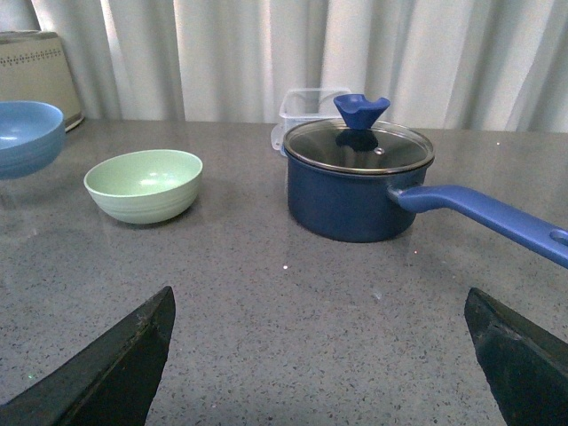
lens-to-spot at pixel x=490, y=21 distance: 26.6 inches.
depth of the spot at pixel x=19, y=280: 13.4 inches.
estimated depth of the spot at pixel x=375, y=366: 10.1 inches.
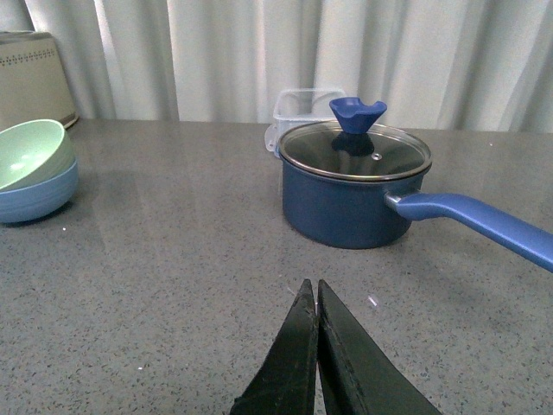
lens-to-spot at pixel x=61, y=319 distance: 11.4 inches.
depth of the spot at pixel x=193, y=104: 30.1 inches.
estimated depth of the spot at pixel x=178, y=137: 27.3 inches.
